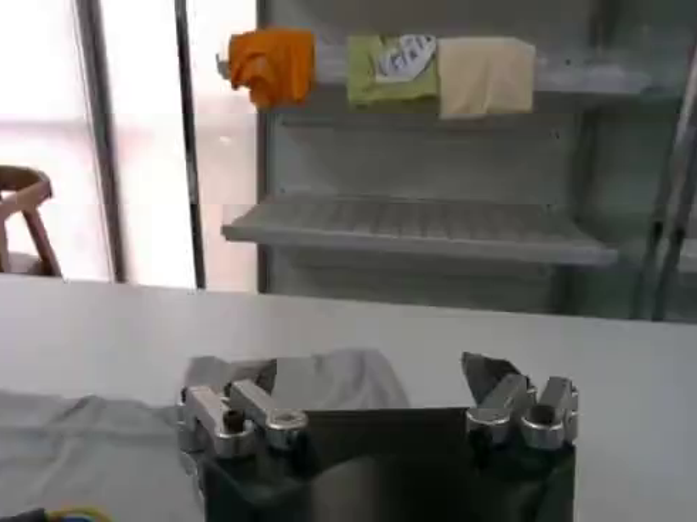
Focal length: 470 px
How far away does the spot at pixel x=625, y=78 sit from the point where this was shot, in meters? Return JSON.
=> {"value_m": 0.951}
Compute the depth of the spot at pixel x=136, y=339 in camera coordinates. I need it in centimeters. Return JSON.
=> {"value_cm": 46.6}
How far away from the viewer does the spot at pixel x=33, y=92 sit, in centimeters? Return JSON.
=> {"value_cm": 179.1}
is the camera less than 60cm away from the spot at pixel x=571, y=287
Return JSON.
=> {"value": false}
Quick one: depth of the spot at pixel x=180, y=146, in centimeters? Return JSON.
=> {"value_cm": 172.3}
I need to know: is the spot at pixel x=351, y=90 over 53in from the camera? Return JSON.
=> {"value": false}
